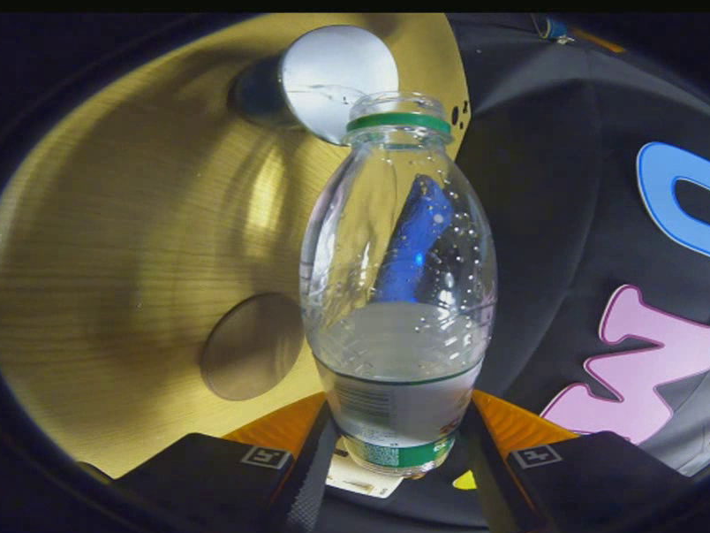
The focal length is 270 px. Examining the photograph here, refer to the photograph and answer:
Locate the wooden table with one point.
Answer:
[124,257]

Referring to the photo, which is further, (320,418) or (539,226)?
(539,226)

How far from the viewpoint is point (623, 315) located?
0.28m

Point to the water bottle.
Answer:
(397, 319)

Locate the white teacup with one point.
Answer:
(336,76)

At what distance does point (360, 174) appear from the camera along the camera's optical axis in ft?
0.26

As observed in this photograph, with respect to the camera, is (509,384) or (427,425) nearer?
(427,425)

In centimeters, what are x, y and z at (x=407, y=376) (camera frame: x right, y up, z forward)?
(1.6, -4.0, 7.9)

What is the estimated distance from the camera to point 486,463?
61 millimetres

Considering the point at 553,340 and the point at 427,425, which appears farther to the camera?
the point at 553,340

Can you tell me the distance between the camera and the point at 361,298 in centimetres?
7.9

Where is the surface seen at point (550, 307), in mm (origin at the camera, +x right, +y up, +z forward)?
(342, -69, 373)

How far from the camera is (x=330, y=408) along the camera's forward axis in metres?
0.12

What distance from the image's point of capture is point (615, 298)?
29.3cm

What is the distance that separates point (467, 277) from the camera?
0.253 ft

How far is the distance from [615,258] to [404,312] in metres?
0.52

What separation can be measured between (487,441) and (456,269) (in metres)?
0.08

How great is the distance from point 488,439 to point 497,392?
0.42 metres

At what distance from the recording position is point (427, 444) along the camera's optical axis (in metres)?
0.09
